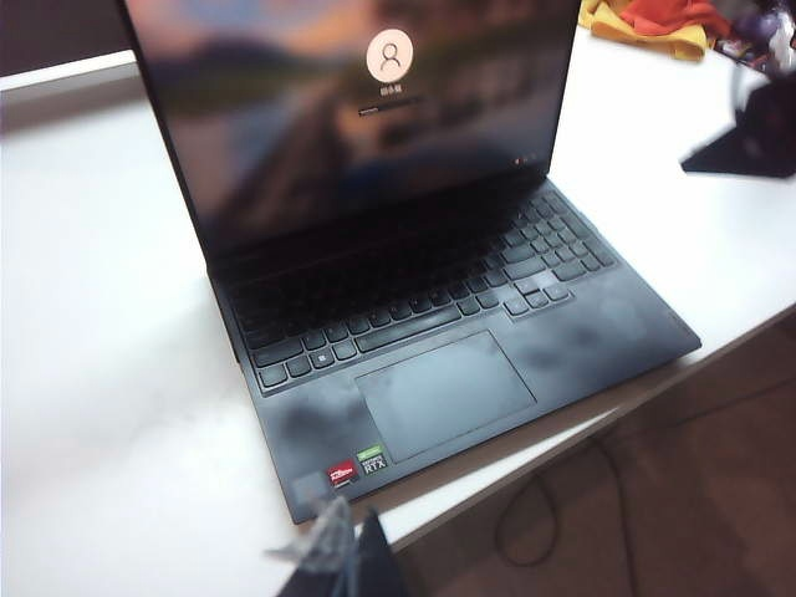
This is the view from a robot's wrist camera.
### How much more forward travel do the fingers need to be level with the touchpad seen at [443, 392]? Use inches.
11.1 inches.

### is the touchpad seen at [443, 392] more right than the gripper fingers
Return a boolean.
True

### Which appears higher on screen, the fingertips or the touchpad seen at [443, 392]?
The touchpad seen at [443, 392].

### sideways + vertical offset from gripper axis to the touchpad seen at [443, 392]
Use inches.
Right: 1.3 inches, down: 7.6 inches.

